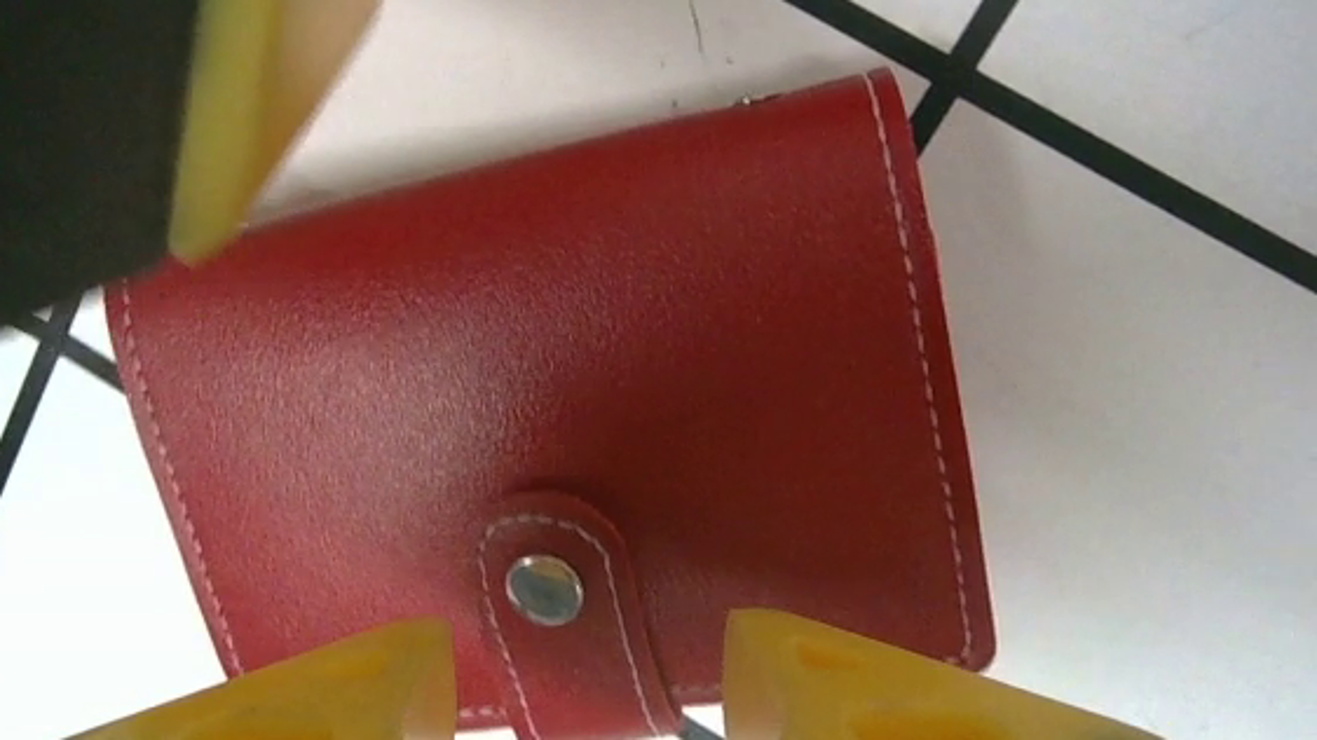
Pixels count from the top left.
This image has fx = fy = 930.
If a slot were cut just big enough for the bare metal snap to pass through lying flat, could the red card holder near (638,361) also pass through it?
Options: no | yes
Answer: no
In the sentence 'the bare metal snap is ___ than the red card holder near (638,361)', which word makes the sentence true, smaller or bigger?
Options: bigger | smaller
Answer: smaller
